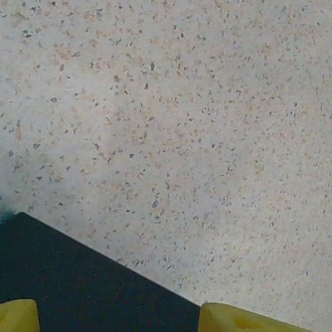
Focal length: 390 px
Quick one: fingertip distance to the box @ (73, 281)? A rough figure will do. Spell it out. Five centimetres
